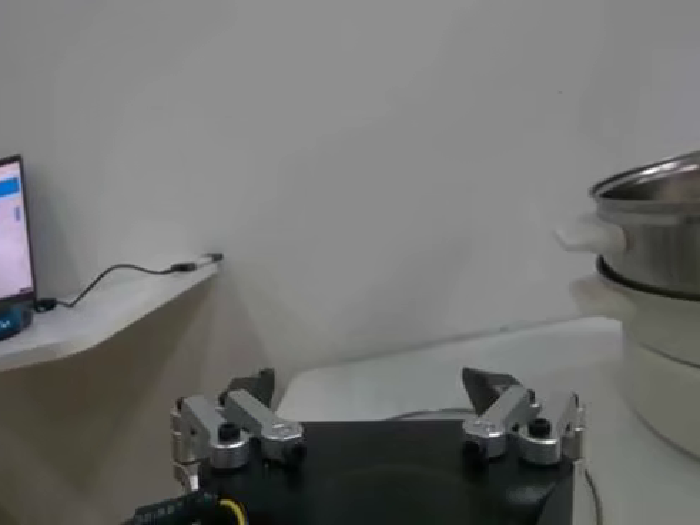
(1) Which lies at a shorter distance from the camera: the spot at pixel (462, 413) or the spot at pixel (419, 130)? Format: JSON
Solution: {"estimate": "spot at pixel (462, 413)"}
(2) If I'm looking through this camera, how far away is the spot at pixel (24, 189)? Answer in inches. Format: JSON
Solution: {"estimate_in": 29.8}
(3) I need to know which of the spot at pixel (70, 450) and the spot at pixel (472, 233) is farther from the camera. Format: JSON
Solution: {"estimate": "spot at pixel (70, 450)"}
(4) Camera distance of the spot at pixel (553, 206)? Answer in inches. Format: JSON
Solution: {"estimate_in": 26.4}
(5) What is the depth value of the spot at pixel (330, 354)? Answer in inches. Format: JSON
Solution: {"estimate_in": 30.3}
